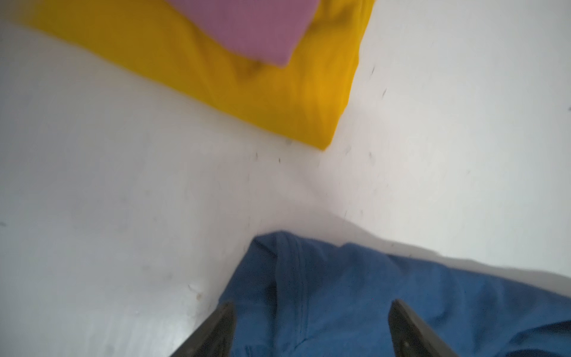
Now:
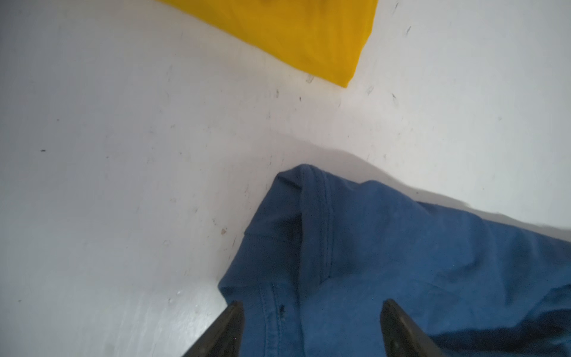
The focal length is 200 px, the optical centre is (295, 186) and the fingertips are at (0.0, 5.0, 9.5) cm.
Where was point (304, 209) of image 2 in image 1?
[281, 277]
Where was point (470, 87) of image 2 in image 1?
[442, 143]
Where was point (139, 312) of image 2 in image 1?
out of view
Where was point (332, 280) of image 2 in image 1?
[308, 342]
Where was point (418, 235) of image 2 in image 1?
[392, 292]
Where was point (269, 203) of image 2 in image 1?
[245, 269]
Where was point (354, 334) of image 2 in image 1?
out of view
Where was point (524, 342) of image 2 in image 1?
out of view
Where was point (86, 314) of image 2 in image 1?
out of view
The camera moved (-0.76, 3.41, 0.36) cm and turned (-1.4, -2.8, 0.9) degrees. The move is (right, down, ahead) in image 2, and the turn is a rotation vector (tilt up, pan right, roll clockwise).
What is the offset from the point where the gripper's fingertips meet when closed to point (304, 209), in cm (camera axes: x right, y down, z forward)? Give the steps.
Same point in image 1: (281, 277)
Lens distortion: small
With the camera's turn undone = (281, 277) rotated by (1.4, 2.8, -0.9) degrees = (292, 271)
Shift in y = 271 - 209 = 62 px
Pixels from centre = 271 - 186 = 85 px
Depth = (focal length × move down - pixels from centre × move ahead) / shift = (200 × 3.41 - 85 × 0.36) / 62 = (682 - 30.6) / 62 = 651.4 / 62 = 10.5 cm
Right of the camera = (x - centre x) × depth / focal length = (304 - 295) × 10.5 / 200 = 0.5 cm
Down from the camera = (y - centre y) × depth / focal length = (209 - 186) × 10.5 / 200 = 1.2 cm
From the fingertips = (right, down, depth) - fingertips = (0.5, 1.2, 10.5) - (0.0, 5.0, 9.5) = (0.5, -3.8, 1.0) cm
Between the fingers? no
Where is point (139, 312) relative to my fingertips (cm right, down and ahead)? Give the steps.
Same point in image 1: out of view, so can't triangulate
Estimated depth ≈ 11.1 cm
Right of the camera ≈ -8.7 cm
Down from the camera ≈ 6.6 cm
From the fingertips = (right, down, depth) - fingertips = (-8.7, 6.6, 11.1) - (0.0, 5.0, 9.5) = (-8.7, 1.6, 1.6) cm
Between the fingers? no
